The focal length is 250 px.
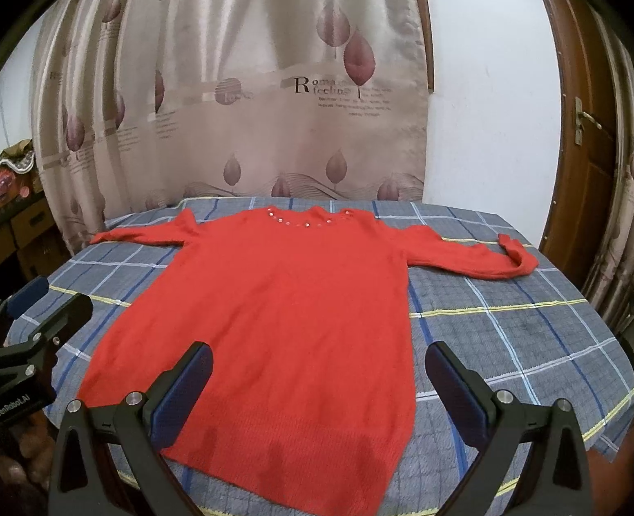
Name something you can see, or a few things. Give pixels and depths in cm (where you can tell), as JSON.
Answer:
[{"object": "plaid-covered table", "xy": [505, 340], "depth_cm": 22.4}, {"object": "wooden door", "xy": [586, 156]}, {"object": "red long-sleeved sweater", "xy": [288, 320], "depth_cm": 26.1}, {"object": "cluttered cabinet", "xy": [18, 205]}]

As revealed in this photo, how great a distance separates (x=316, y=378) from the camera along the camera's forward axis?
0.195 metres

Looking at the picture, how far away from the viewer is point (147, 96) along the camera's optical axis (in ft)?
1.591

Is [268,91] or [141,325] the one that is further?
[268,91]

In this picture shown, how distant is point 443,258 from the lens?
36.8 cm

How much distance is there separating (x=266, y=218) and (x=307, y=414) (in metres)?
0.448

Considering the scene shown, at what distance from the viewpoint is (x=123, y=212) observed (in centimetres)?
69.2

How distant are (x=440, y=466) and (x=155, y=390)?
189 millimetres

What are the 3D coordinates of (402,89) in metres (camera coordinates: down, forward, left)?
(-0.415, 0.488, -0.205)

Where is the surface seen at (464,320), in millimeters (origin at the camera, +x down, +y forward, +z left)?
(74, 261, -179)

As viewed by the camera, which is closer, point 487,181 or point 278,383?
point 278,383

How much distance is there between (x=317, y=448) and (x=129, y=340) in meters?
0.239

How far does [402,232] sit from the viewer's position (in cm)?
45.1

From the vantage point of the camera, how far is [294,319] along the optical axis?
26.2cm

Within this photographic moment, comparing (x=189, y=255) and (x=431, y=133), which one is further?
(x=431, y=133)

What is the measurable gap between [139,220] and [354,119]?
0.661 meters

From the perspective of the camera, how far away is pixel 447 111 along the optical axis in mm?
504

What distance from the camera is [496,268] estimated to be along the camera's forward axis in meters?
0.342
